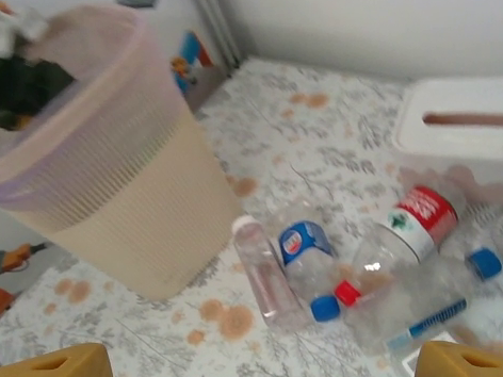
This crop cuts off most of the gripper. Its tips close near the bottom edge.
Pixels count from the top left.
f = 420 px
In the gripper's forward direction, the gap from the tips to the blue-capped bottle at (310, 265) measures 33 cm.
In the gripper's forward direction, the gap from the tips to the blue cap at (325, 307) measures 29 cm.
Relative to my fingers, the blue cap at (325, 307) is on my right.
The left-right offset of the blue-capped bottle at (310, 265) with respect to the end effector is 6 cm to the right.
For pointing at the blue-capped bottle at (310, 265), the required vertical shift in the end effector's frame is down.
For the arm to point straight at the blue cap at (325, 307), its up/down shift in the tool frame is 22 cm down.
